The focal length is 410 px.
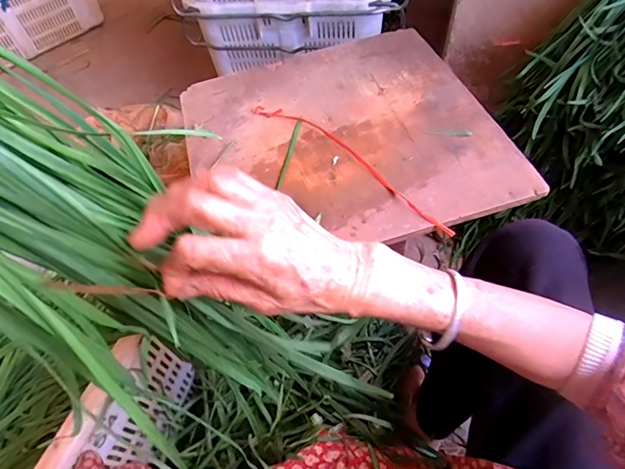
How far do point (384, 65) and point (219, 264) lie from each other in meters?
0.62

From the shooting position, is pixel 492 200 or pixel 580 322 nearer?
pixel 580 322

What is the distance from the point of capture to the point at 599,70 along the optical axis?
27.43 inches

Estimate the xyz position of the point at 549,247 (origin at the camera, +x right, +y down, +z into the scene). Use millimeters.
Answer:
(252, 14, 437)

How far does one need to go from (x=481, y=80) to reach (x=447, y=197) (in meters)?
0.70

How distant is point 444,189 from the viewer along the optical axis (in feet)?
1.76

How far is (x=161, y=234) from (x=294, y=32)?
0.92 metres

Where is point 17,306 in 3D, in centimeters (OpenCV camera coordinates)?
(-17.0, 4.1, 23.7)

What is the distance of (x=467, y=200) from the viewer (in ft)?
1.71

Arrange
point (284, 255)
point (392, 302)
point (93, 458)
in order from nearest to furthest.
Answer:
point (284, 255), point (392, 302), point (93, 458)

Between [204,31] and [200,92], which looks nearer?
[200,92]

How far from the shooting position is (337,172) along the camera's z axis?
1.895 feet

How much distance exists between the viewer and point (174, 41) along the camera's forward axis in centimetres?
161.5

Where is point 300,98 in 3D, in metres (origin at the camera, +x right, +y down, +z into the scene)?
(-0.020, -0.227, 0.687)

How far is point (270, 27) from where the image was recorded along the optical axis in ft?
3.30

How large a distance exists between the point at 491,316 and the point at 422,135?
37.7 cm

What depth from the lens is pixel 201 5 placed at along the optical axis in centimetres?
95.9

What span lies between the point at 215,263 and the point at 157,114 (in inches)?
42.80

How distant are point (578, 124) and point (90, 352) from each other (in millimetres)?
766

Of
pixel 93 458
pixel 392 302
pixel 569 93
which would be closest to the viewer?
pixel 392 302

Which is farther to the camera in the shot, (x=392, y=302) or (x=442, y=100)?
(x=442, y=100)

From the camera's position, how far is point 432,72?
706mm

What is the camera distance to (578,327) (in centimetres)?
29.3
